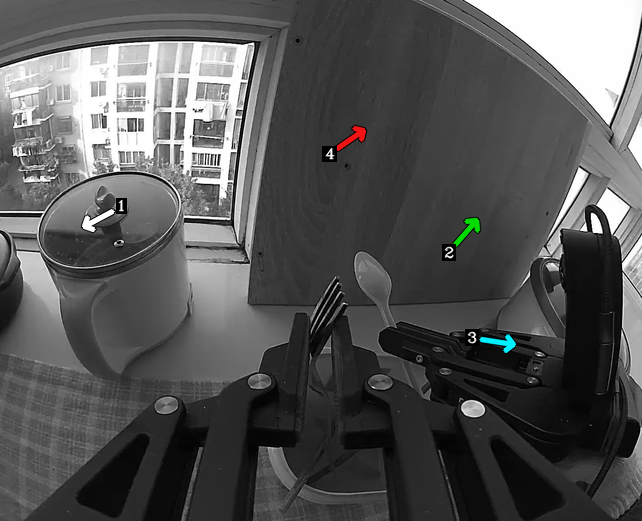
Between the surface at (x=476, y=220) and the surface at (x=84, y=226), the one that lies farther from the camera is the surface at (x=476, y=220).
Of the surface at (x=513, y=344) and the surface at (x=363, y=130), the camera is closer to the surface at (x=513, y=344).
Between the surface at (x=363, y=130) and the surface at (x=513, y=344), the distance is 24.7 cm.
